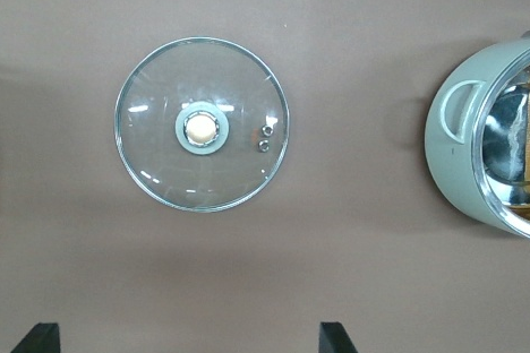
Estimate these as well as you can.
> Find the true width of the lid near (201, 113). Measure in millimeters. Just the number.
237
